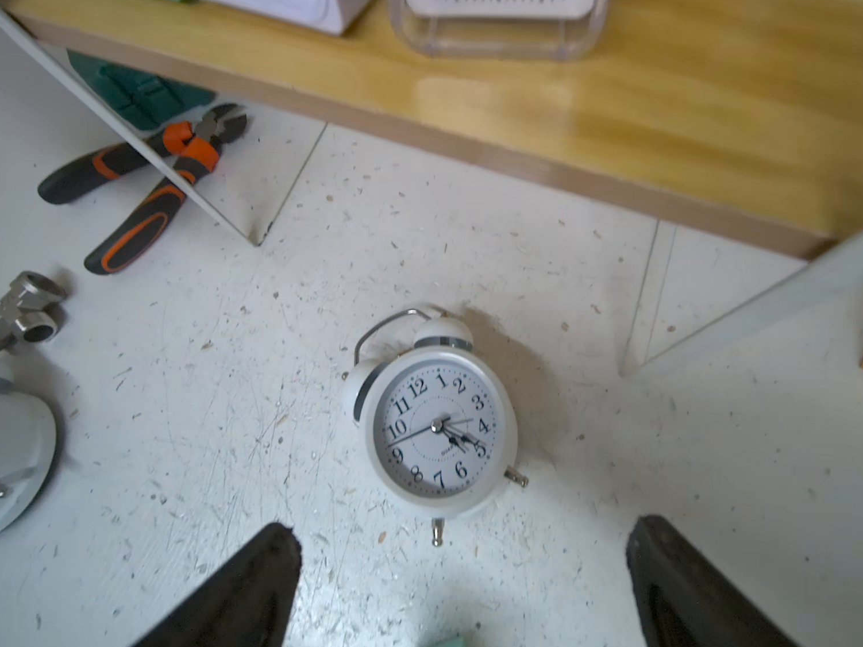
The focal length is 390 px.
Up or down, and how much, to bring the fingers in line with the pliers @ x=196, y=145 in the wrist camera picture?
7.2 cm up
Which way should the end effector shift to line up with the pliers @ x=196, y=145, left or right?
left
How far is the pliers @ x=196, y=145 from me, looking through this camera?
29.8 cm
